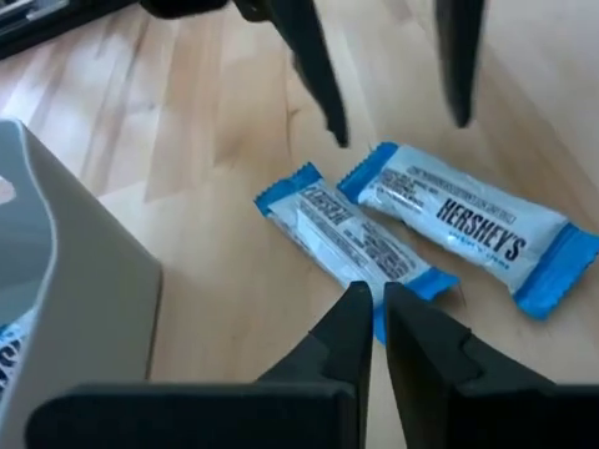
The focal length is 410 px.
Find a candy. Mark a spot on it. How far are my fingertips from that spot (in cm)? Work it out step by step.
Where the fingertips would meet: at (378, 298), depth ≈ 11.0 cm
Candy: at (516, 237), depth ≈ 13.2 cm
Ahead = object depth - fingertip depth = 13.2 - 11.0 = 2.2 cm
Right of the fingertips ≈ 4.7 cm
Down from the fingertips ≈ -1.6 cm
Distance = sqrt(ahead^2 + right^2 + down^2) = sqrt(2.2^2 + 4.7^2 + (-1.6)^2) = 5.4 cm
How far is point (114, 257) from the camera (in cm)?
15.6
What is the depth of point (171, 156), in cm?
23.9
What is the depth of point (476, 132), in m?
0.180
